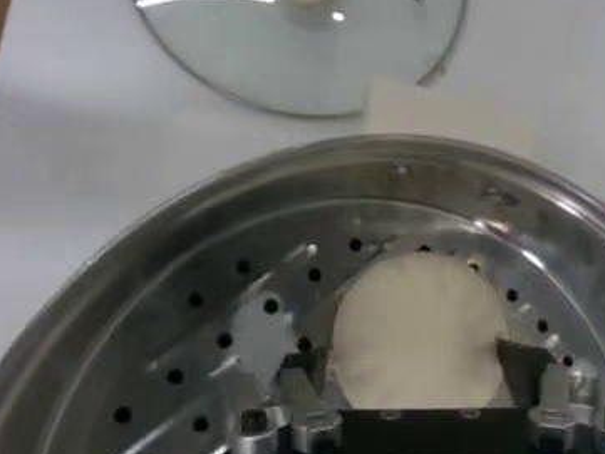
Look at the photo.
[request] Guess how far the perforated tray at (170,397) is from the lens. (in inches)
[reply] 9.7in from the camera.
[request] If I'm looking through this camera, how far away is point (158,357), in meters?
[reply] Roughly 0.248m.
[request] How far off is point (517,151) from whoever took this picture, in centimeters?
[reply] About 23.2cm from the camera.
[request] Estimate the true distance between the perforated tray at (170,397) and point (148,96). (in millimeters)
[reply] Looks like 256mm.
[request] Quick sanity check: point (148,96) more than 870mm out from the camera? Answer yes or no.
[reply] No
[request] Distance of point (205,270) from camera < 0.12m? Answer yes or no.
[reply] No
